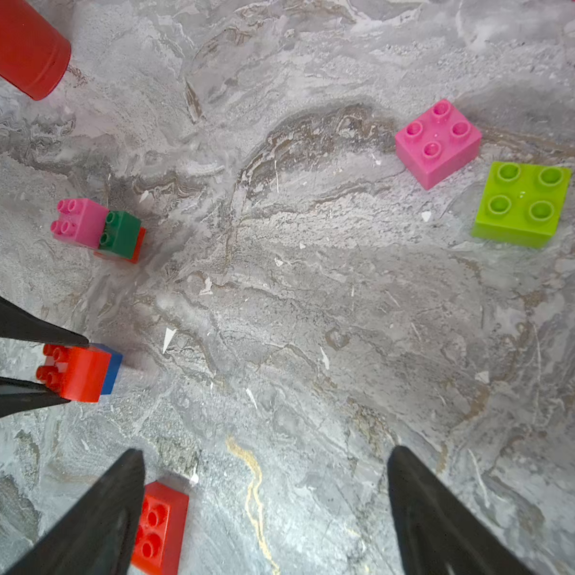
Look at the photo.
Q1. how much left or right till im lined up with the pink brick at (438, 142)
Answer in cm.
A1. Best guess: 9.1 centimeters right.

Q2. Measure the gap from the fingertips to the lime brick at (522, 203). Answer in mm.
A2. Around 162 millimeters, I'd say.

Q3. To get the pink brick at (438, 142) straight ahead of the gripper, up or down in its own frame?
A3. You'd move up.

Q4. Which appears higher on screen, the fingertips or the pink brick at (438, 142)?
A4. The pink brick at (438, 142) is higher in the image.

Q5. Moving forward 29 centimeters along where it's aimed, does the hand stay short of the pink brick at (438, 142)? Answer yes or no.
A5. no

